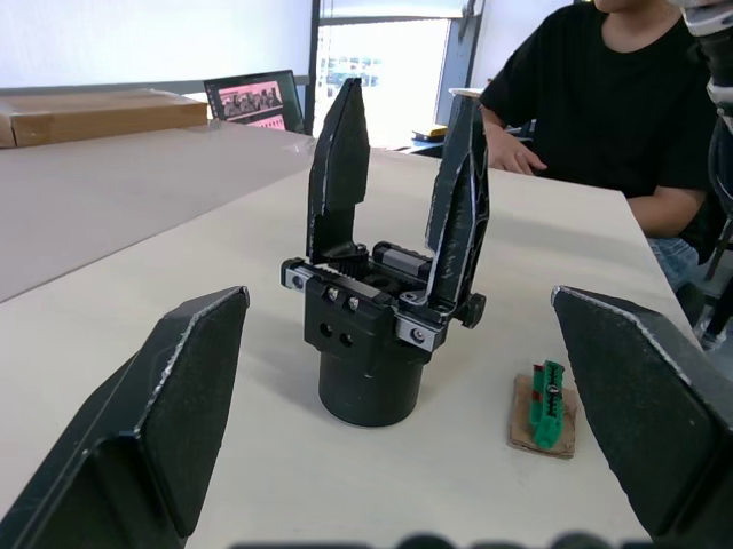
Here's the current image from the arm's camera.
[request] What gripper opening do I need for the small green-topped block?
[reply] It measures about 1.4 centimeters.
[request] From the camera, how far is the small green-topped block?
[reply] It's about 19.5 centimeters away.
